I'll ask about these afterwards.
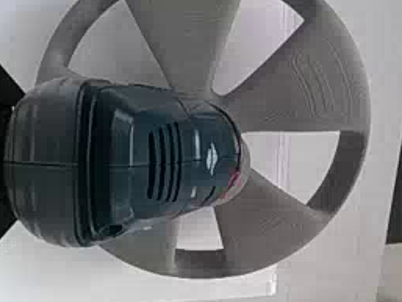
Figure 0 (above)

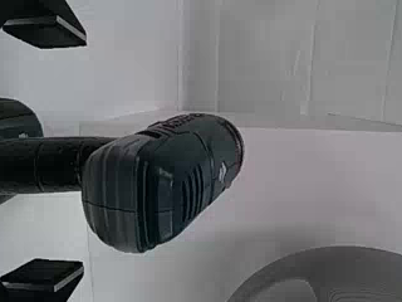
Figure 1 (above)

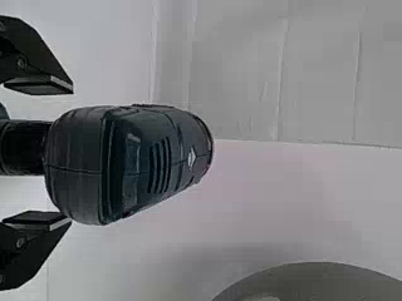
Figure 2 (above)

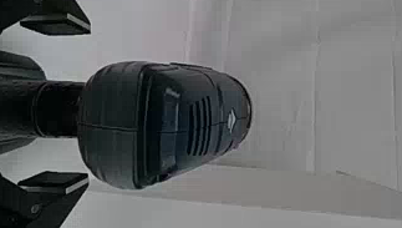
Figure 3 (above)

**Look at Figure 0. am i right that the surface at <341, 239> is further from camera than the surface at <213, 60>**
Yep.

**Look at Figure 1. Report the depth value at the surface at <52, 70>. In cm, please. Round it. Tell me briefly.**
Roughly 27 centimetres from the viewpoint.

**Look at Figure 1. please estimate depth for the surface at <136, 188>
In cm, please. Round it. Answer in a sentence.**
Its depth is about 10 centimetres.

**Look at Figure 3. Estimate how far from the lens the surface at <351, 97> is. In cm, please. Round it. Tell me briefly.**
Depth: 81 centimetres.

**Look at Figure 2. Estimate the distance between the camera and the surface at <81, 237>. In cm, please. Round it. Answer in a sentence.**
The depth is 30 centimetres.

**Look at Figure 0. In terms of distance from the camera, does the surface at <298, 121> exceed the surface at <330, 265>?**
Nope.

